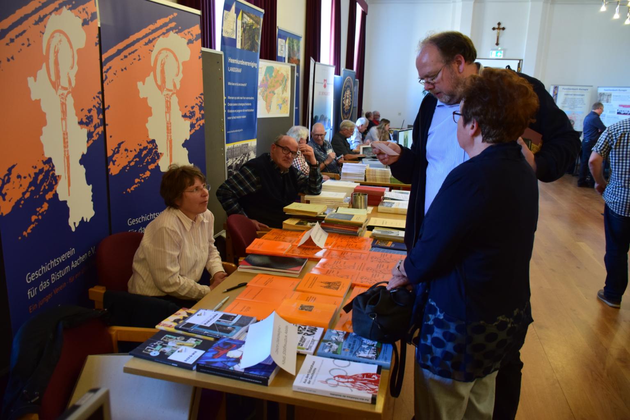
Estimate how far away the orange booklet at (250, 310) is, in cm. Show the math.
Endpoints: (223, 310), (276, 306)
Real span ~ 20.8 cm
Span in pixels = sqrt((276 - 223)**2 + (310 - 306)**2) = 53 px
Focal length ~ 460 px
Depth = focal length * real span / span in pixels = 460 * 20.8 / 53 = 180.5 cm
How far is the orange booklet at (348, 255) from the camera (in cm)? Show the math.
Endpoints: (323, 253), (367, 256)
Real span ~ 23.4 cm
Span in pixels = sqrt((367 - 323)**2 + (256 - 253)**2) = 44 px
Depth = focal length * real span / span in pixels = 460 * 23.4 / 44 = 244.6 cm
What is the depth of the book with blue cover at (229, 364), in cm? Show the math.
Endpoints: (204, 353), (278, 368)
Real span ~ 22.5 cm
Span in pixels = sqrt((278 - 204)**2 + (368 - 353)**2) = 76 px
Depth = focal length * real span / span in pixels = 460 * 22.5 / 76 = 136.2 cm
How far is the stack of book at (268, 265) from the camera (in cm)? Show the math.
Endpoints: (240, 261), (303, 267)
Real span ~ 30.6 cm
Span in pixels = sqrt((303 - 240)**2 + (267 - 261)**2) = 63 px
Depth = focal length * real span / span in pixels = 460 * 30.6 / 63 = 223.4 cm
